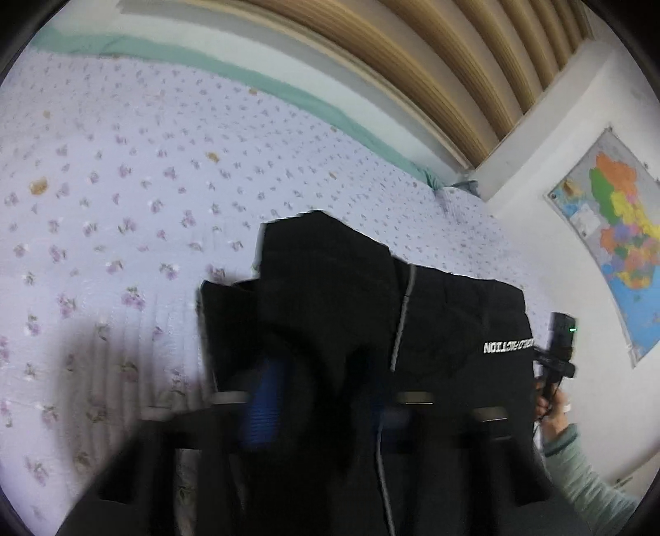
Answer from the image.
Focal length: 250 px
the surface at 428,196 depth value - 80.6 cm
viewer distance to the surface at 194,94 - 32.2 cm
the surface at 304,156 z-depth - 44.4 cm
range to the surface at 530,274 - 75.3 cm
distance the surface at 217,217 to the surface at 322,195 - 20.8 cm
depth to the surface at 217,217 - 24.4 cm
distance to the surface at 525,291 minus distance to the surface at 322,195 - 27.9 cm
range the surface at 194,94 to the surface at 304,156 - 25.3 cm
